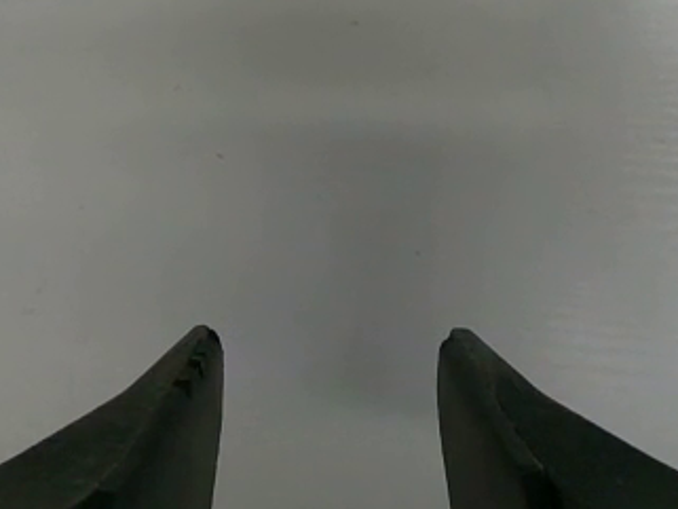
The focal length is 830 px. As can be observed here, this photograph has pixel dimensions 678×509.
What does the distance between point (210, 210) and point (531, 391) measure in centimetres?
18.2

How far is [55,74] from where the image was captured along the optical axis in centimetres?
27.6

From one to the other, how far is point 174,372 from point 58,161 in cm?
19.0

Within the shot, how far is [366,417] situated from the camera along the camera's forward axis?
283 mm

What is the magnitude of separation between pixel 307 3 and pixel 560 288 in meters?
0.115

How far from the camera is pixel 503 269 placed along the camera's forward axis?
0.254m

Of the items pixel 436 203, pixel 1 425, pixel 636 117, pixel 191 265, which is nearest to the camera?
pixel 636 117

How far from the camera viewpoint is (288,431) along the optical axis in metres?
0.293

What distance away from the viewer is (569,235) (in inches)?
9.66

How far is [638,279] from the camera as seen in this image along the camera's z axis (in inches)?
9.59

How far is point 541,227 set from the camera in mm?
247

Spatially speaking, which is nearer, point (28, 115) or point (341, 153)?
point (341, 153)

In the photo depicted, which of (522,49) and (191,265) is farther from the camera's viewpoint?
(191,265)

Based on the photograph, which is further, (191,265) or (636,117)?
(191,265)

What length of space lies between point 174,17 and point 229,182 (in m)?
0.055

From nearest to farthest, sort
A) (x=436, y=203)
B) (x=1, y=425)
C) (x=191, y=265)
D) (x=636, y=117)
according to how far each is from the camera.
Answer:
1. (x=636, y=117)
2. (x=436, y=203)
3. (x=191, y=265)
4. (x=1, y=425)

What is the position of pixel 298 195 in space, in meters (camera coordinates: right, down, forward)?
(-0.013, -0.019, 0.265)

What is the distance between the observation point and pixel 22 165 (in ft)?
0.954

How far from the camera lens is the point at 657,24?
0.726ft

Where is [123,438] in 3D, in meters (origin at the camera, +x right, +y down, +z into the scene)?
(-0.024, 0.020, 0.094)

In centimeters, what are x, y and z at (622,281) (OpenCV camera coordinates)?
(8.3, 0.8, 24.5)

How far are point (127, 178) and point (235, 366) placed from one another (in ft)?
0.244

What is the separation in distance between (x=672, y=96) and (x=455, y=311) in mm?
90
